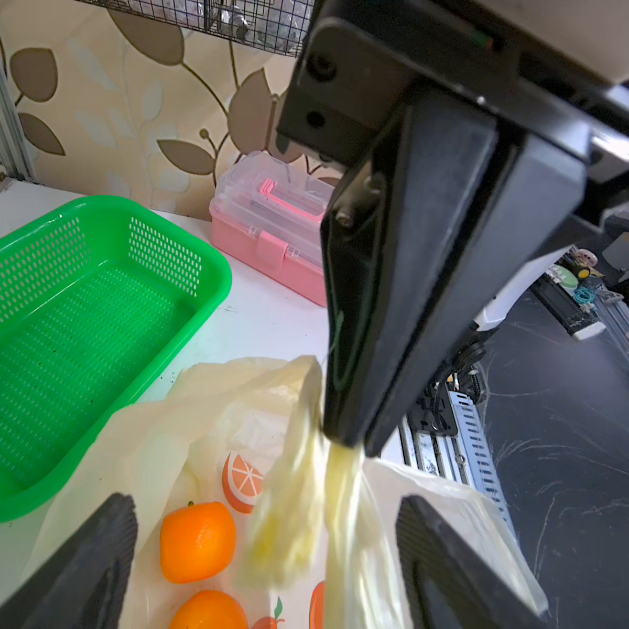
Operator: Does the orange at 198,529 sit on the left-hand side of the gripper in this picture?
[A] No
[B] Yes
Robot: B
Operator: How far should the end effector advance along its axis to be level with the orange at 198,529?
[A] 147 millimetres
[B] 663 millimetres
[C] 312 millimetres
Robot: A
